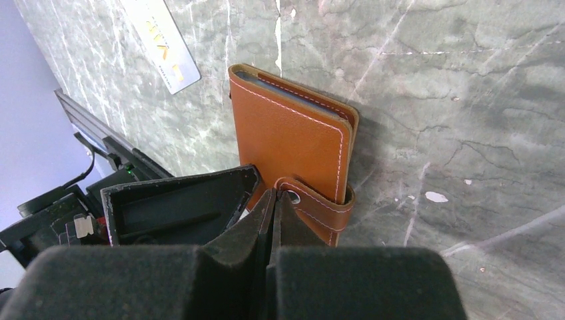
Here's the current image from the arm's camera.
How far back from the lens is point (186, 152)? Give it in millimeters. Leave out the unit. 270
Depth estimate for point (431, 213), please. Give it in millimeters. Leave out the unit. 125
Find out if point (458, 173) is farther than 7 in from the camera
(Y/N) N
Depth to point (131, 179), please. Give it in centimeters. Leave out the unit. 36.8
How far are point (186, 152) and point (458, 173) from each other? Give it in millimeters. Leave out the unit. 227
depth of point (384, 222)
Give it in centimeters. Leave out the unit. 14.6
